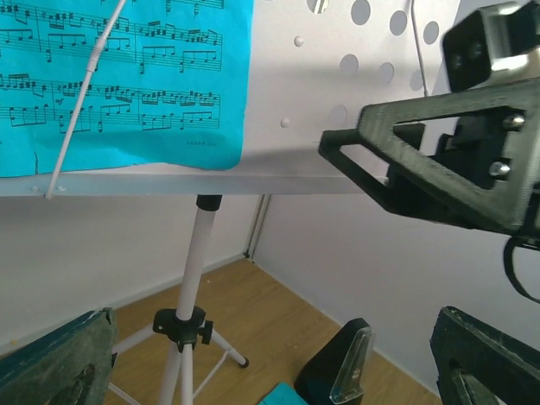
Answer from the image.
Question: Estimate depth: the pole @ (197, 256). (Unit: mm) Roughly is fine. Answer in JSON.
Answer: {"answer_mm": 361}

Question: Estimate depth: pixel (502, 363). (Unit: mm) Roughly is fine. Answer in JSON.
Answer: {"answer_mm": 65}

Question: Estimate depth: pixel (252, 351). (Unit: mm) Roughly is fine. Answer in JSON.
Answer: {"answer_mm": 715}

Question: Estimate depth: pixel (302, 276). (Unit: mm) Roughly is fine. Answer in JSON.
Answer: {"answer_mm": 984}

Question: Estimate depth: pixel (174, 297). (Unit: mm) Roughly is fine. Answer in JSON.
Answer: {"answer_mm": 796}

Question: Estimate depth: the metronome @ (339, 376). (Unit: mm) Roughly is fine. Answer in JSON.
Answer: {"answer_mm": 579}

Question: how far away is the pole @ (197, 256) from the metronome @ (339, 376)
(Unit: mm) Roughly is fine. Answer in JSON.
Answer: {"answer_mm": 382}

